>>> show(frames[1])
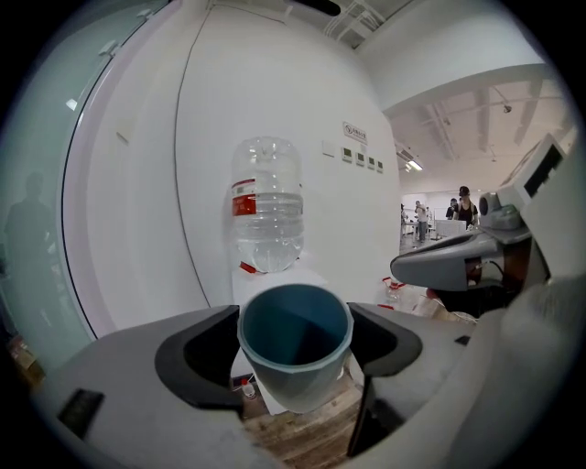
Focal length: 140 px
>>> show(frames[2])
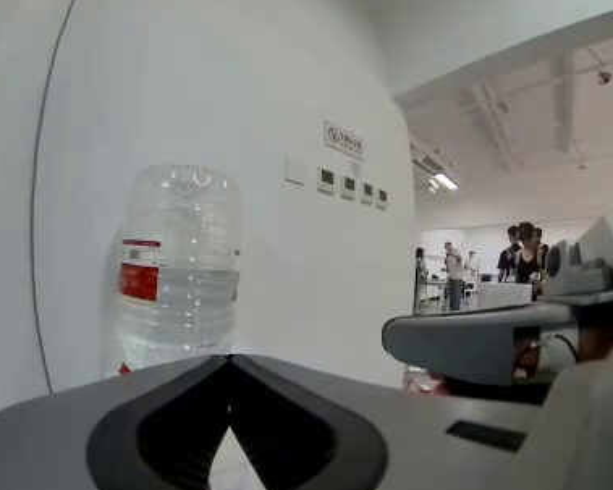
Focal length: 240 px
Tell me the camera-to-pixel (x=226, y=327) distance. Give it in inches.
18.4 inches
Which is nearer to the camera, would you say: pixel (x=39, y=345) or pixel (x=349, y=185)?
pixel (x=39, y=345)
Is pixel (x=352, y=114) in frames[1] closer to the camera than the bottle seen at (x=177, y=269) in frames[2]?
no
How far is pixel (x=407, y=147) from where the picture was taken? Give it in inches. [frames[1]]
144.0 inches
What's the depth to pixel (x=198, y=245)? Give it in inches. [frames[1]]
19.9 inches
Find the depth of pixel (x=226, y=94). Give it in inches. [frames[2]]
26.9 inches
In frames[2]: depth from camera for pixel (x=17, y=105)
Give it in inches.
10.3 inches
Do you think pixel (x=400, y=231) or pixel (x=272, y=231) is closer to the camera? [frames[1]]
pixel (x=272, y=231)
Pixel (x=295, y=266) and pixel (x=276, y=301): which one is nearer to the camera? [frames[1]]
pixel (x=276, y=301)
